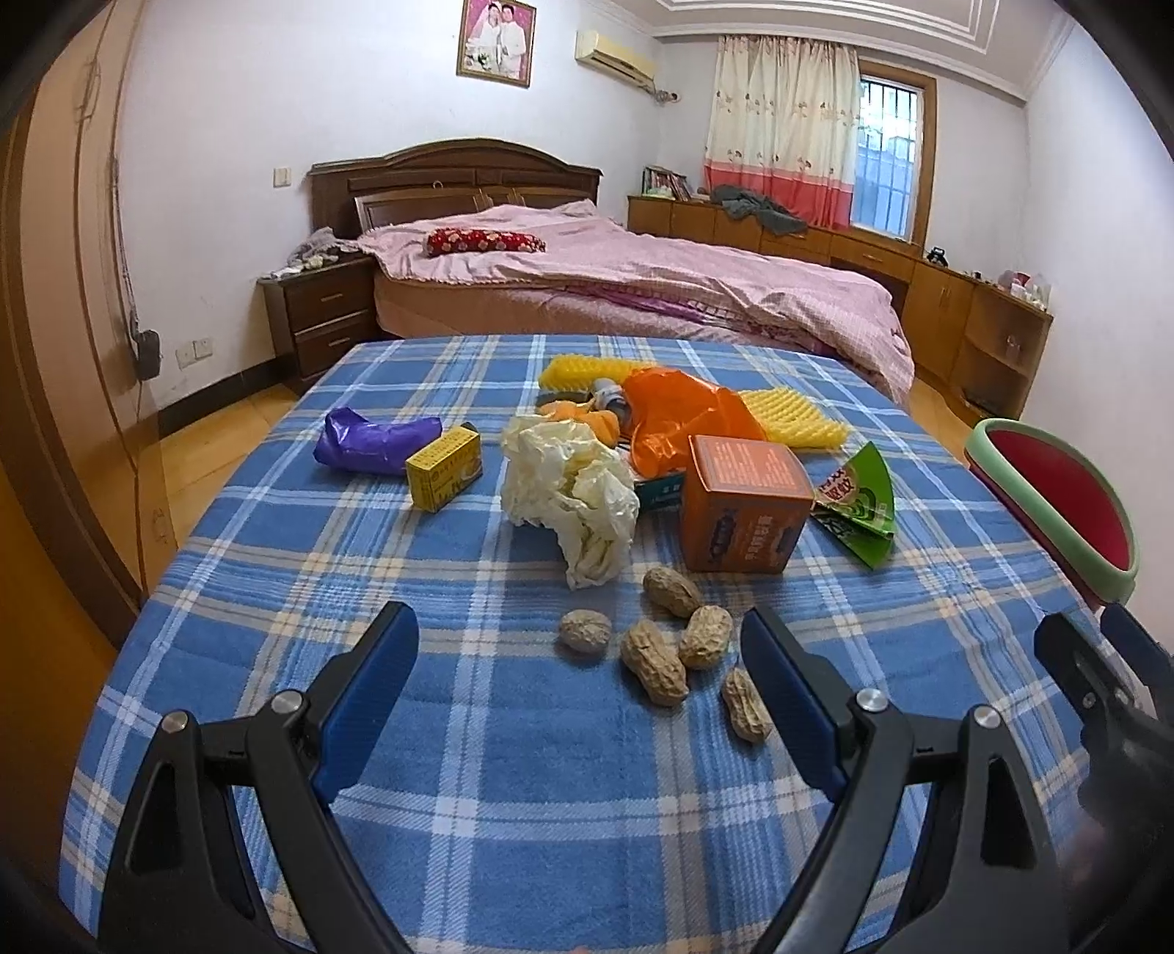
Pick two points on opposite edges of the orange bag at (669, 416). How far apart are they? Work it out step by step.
True span ~ 5.6 cm
Endpoints: (632, 428), (738, 395)
Apparent span = sqrt((738 - 632)**2 + (428 - 395)**2) = 111 px
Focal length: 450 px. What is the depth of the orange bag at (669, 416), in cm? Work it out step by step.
Depth = focal length * true span / apparent span = 450 * 5.6 / 111 = 22.7 cm
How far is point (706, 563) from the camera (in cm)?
18.7
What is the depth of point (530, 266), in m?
1.241
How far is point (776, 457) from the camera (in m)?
0.188
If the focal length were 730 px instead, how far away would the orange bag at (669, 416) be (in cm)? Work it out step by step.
Depth = focal length * true span / apparent span = 730 * 5.6 / 111 = 36.8 cm
